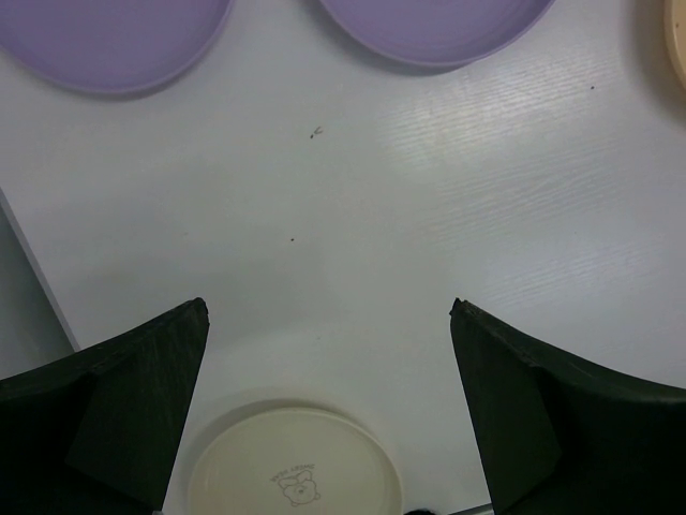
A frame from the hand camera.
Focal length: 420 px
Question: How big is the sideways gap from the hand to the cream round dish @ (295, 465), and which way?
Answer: 4.2cm to the left, more or less.

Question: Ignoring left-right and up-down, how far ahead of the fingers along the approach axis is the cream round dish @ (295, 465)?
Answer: Looks like 2.4cm.

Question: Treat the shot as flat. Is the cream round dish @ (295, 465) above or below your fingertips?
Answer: In the shot, the cream round dish @ (295, 465) is below the fingertips.

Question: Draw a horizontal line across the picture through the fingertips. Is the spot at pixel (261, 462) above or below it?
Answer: In the picture, the spot at pixel (261, 462) is below the fingertips.

